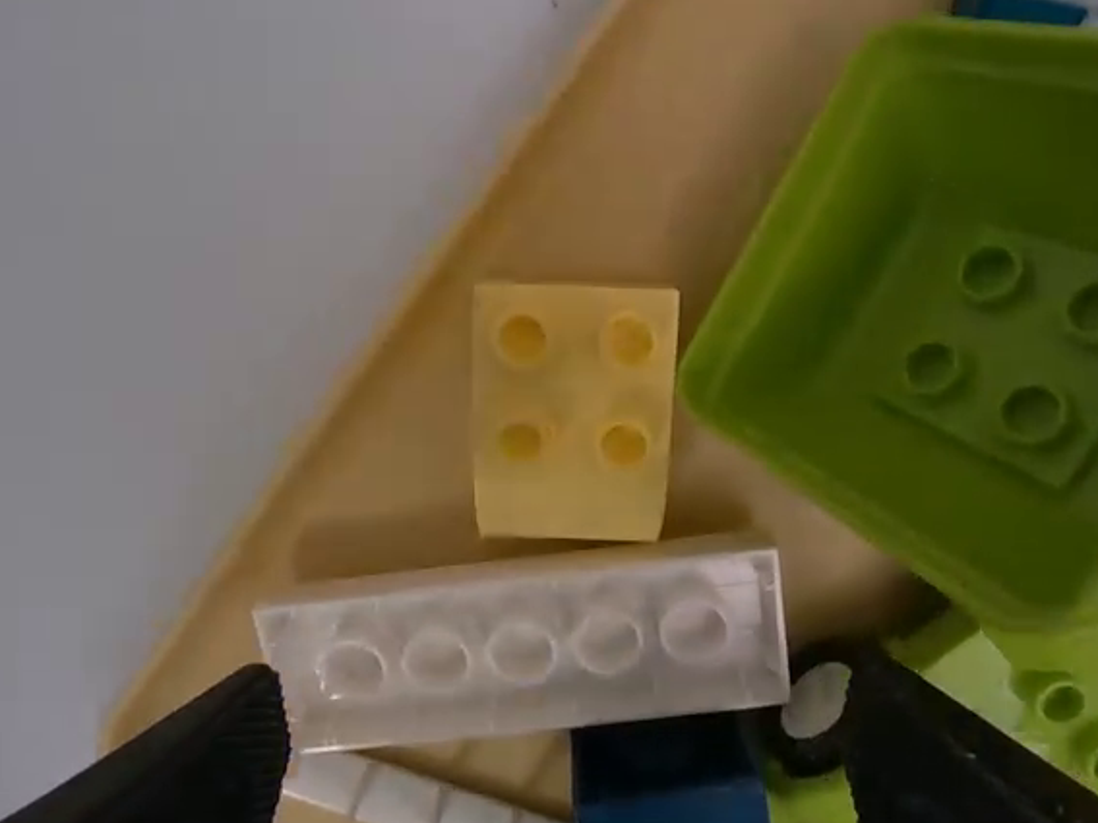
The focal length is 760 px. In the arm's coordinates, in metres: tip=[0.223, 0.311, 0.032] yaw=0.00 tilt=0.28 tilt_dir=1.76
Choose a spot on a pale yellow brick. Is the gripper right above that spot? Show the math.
Pale yellow brick: at (576, 413)
Going straight down, the gripper lands at: (578, 577)
Error right in the picture: about 0.000 m
Error up in the picture: about 0.030 m
Picture right, in the arm's axes = (cos(yaw), sin(yaw)) = (cos(0.00), sin(0.00)) = (1.000, 0.000)
Picture up, in the arm's axes = (-sin(yaw), cos(yaw)) = (0.000, 1.000)
Move = error right * picture right + error up * picture up = 0.000 * (1.000, 0.000) + 0.030 * (0.000, 1.000) = (0.000, 0.030) m
Target = tip + move = (0.223, 0.311) + (0.000, 0.030) = (0.223, 0.341) m
Distance to move = sqrt(0.000^2 + 0.030^2) = 0.030 m
Lined up (within 0.02 m)? 0.030 >= 0.02, so no
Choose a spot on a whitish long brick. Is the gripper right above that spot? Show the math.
Whitish long brick: at (523, 651)
Going straight down, the gripper lands at: (578, 577)
Error right in the picture: about -0.010 m
Error up in the picture: about -0.015 m
Picture right, in the arm's axes = (cos(yaw), sin(yaw)) = (cos(0.00), sin(0.00)) = (1.000, 0.000)
Picture up, in the arm's axes = (-sin(yaw), cos(yaw)) = (0.000, 1.000)
Move = error right * picture right + error up * picture up = -0.010 * (1.000, 0.000) + (-0.015) * (0.000, 1.000) = (-0.010, -0.015) m
Target = tip + move = (0.223, 0.311) + (-0.010, -0.015) = (0.213, 0.296) m
Distance to move = sqrt((-0.010)^2 + (-0.015)^2) = 0.018 m
Lined up (within 0.02 m)? 0.018 < 0.02, so yes
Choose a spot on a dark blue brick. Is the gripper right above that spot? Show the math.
Dark blue brick: at (672, 810)
Going straight down, the gripper lands at: (578, 577)
Error right in the picture: about 0.017 m
Error up in the picture: about -0.037 m
Picture right, in the arm's axes = (cos(yaw), sin(yaw)) = (cos(0.00), sin(0.00)) = (1.000, 0.000)
Picture up, in the arm's axes = (-sin(yaw), cos(yaw)) = (0.000, 1.000)
Move = error right * picture right + error up * picture up = 0.017 * (1.000, 0.000) + (-0.037) * (0.000, 1.000) = (0.017, -0.037) m
Target = tip + move = (0.223, 0.311) + (0.017, -0.037) = (0.240, 0.274) m
Distance to move = sqrt(0.017^2 + (-0.037)^2) = 0.041 m
Lined up (within 0.02 m)? 0.041 >= 0.02, so no
